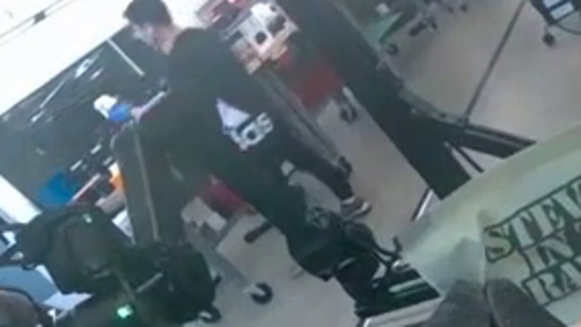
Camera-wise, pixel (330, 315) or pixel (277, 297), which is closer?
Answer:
pixel (330, 315)
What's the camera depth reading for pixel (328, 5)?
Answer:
2.3 feet
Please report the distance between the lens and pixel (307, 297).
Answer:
11.8 feet
